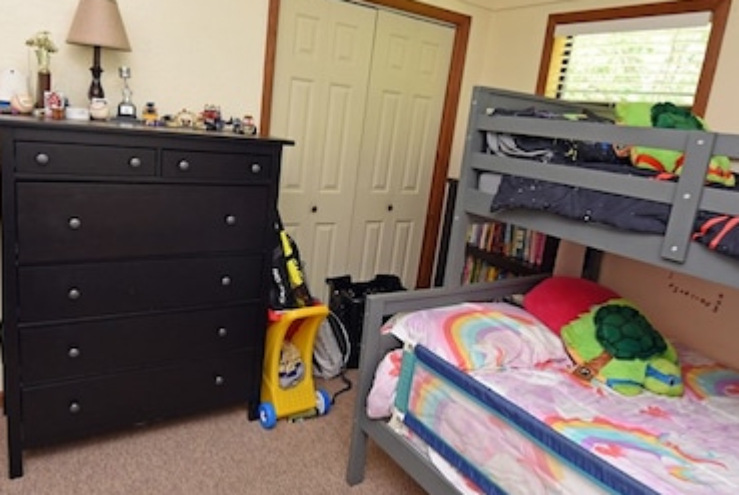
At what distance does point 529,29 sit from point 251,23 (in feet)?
5.47

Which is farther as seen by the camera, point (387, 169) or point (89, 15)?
point (387, 169)

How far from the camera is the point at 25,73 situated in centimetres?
198

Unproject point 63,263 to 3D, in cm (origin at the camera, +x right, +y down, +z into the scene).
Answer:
(-108, 5, 178)

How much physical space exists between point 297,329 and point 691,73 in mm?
2207

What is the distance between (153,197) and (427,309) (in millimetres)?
1128

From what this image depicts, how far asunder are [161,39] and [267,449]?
72.6 inches

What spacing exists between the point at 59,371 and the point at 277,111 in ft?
5.23

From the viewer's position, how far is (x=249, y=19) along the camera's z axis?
96.0 inches

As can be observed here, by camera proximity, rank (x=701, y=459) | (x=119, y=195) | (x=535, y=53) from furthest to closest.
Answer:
(x=535, y=53), (x=119, y=195), (x=701, y=459)

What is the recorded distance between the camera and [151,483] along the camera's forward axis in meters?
1.94

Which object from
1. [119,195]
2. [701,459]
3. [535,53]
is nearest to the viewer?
[701,459]

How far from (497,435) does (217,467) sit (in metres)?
1.15

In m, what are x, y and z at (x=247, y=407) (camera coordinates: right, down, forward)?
(-0.57, 0.74, 2.43)

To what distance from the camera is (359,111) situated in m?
3.02

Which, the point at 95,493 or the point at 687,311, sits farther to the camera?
the point at 687,311

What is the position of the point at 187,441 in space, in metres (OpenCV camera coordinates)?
(-0.77, 0.81, 2.20)

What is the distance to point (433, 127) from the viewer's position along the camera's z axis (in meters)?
3.37

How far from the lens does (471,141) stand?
2073 mm

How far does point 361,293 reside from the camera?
3.11m

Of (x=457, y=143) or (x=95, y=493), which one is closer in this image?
(x=95, y=493)

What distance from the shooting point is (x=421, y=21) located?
121 inches

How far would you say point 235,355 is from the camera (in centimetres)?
225
